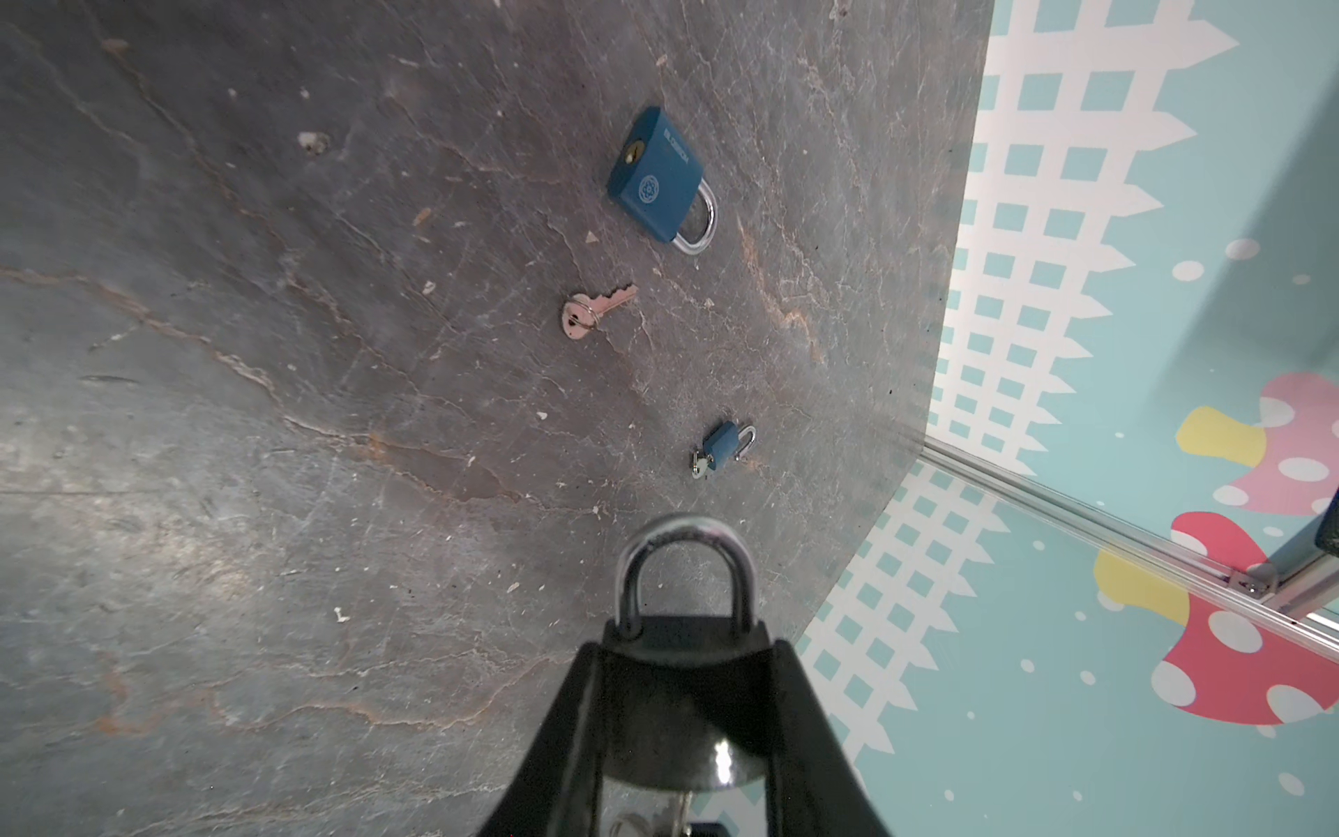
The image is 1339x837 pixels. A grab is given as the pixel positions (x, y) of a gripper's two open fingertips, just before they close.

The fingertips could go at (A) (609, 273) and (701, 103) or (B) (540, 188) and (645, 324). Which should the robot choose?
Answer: A

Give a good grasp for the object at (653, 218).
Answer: [[590, 100], [693, 239]]

